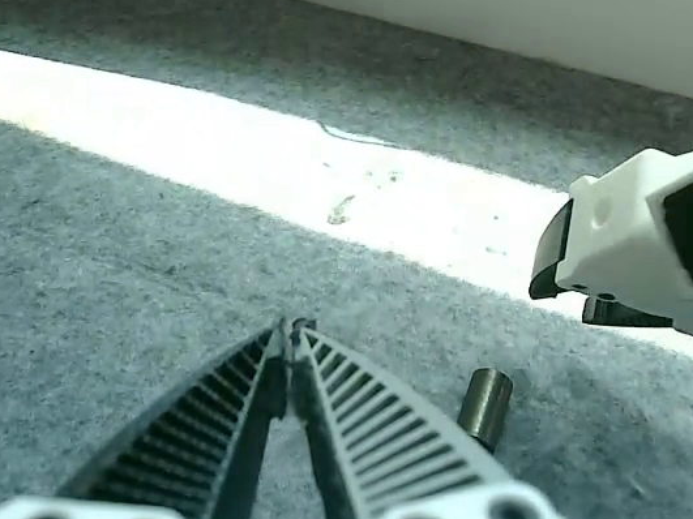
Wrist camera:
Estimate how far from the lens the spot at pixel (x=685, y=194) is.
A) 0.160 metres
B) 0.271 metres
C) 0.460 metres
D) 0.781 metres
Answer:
A)
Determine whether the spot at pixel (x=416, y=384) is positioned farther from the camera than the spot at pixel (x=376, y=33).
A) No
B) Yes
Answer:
A)
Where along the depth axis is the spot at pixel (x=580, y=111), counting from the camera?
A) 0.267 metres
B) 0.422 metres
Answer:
B)
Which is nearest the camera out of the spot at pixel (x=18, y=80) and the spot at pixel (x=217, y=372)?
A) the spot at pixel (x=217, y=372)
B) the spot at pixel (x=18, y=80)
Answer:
A)
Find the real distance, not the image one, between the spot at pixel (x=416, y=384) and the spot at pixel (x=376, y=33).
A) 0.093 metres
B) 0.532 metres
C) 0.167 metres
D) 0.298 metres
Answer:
D)
